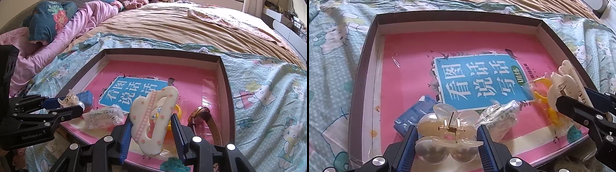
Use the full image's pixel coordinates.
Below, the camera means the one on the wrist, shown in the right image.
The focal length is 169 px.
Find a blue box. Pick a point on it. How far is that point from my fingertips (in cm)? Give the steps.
Where the fingertips would meet: at (445, 133), depth: about 13.1 cm
Blue box: at (413, 115), depth: about 14.1 cm
Forward = object depth - fingertip depth = 14.1 - 13.1 = 1.0 cm
Right of the fingertips: about -2.8 cm
Down from the fingertips: about -1.3 cm
Total distance = sqrt(forward^2 + right^2 + down^2) = sqrt(1.0^2 + (-2.8)^2 + (-1.3)^2) = 3.2 cm
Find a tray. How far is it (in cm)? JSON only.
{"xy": [364, 90], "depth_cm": 15.5}
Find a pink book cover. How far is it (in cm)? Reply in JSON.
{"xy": [472, 57], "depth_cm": 22.8}
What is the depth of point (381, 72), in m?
0.199
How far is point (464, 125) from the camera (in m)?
0.107
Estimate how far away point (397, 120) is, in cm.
13.6
